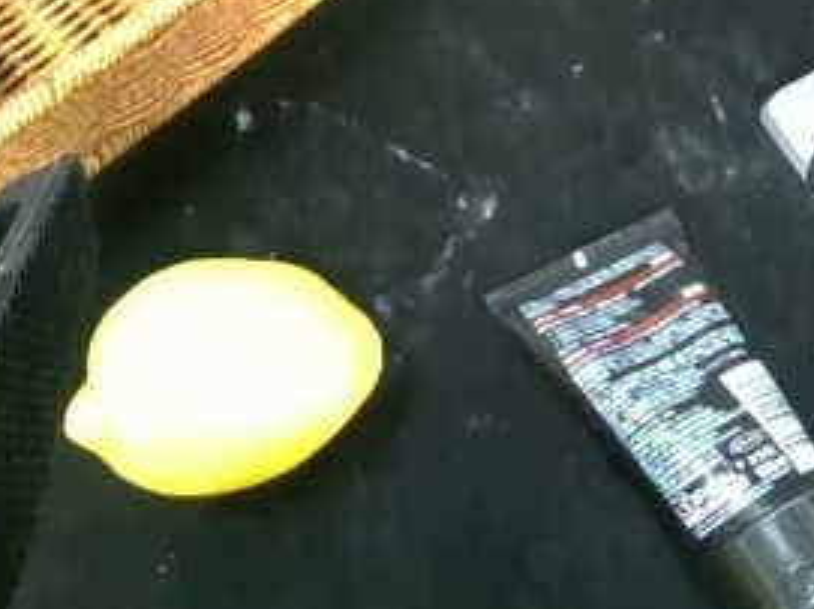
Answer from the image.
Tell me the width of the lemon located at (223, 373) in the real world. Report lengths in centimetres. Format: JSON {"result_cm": 6.9}
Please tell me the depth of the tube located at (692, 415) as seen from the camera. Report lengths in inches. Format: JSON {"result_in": 11.5}
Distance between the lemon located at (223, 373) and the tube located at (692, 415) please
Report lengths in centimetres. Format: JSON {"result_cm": 14.2}
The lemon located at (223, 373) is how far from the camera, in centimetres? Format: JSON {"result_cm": 25.7}
